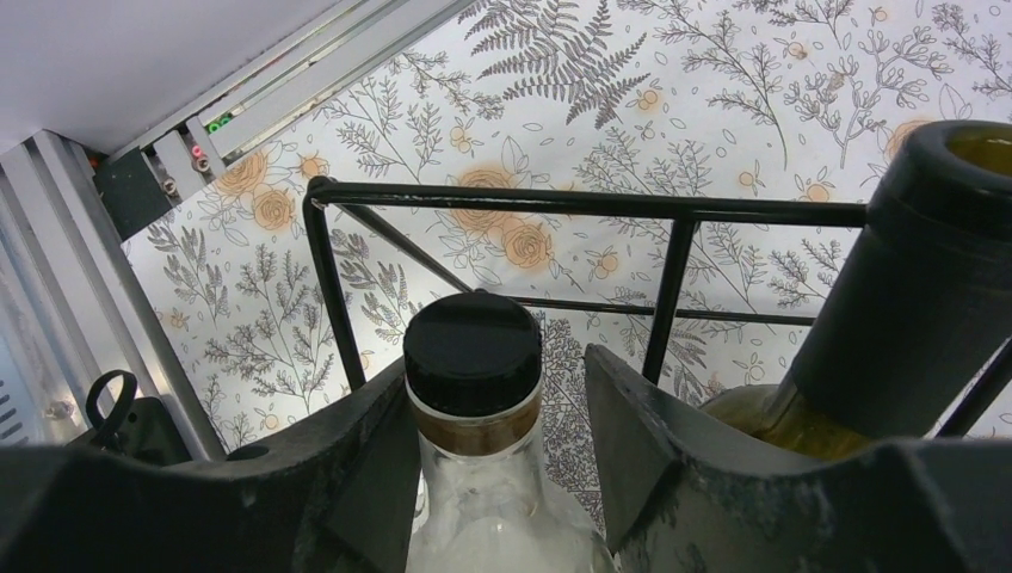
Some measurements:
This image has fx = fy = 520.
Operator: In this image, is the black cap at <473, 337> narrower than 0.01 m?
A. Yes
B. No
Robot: B
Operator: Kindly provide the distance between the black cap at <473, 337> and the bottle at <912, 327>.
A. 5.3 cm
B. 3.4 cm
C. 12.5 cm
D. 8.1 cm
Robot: D
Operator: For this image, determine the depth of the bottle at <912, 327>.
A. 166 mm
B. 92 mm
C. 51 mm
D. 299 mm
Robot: B
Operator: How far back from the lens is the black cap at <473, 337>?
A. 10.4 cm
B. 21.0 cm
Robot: A
